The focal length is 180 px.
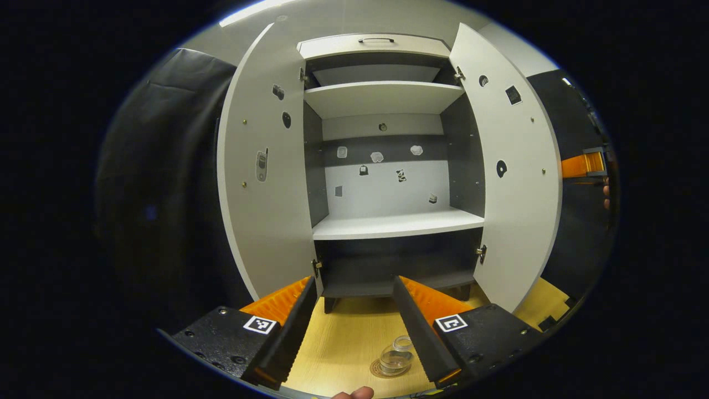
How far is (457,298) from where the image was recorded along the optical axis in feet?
1.457

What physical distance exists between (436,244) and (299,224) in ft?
1.768

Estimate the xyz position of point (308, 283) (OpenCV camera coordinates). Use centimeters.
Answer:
(-3.8, 7.7, 13.0)

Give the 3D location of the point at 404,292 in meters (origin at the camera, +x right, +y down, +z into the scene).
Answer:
(0.038, 0.079, 0.116)

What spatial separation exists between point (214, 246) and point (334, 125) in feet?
2.499

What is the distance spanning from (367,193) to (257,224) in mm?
488

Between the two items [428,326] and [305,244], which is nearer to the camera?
[428,326]

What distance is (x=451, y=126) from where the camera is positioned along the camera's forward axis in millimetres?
514

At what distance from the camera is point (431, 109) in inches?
21.25

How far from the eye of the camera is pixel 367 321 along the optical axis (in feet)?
1.381

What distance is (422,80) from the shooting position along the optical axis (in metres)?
0.529

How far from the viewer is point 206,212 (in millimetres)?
539

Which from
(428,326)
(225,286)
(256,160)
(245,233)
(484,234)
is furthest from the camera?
(225,286)

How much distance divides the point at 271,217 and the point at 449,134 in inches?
25.53

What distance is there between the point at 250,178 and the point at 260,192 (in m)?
0.029

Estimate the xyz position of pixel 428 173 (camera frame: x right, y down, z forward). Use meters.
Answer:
(0.286, -0.123, 0.632)

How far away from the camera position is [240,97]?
0.514 ft

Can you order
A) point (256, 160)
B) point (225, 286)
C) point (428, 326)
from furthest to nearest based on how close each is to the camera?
1. point (225, 286)
2. point (256, 160)
3. point (428, 326)

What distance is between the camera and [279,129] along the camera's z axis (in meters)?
0.277

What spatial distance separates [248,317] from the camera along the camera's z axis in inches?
2.48

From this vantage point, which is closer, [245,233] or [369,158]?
[245,233]

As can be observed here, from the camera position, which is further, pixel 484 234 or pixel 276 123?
pixel 484 234

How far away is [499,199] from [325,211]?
55.3cm
